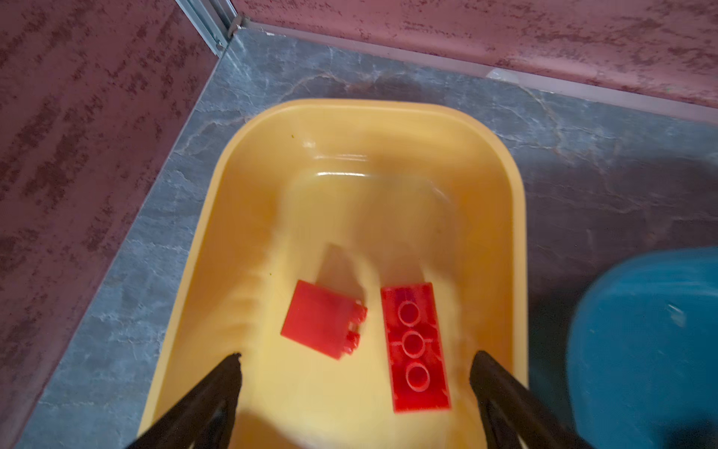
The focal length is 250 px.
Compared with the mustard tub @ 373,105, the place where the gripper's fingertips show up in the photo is lower.
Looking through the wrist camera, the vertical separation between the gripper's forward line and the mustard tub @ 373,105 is 79 mm up.
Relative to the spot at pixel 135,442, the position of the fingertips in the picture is higher.
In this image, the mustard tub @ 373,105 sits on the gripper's right.
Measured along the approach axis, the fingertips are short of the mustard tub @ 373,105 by 93 mm.
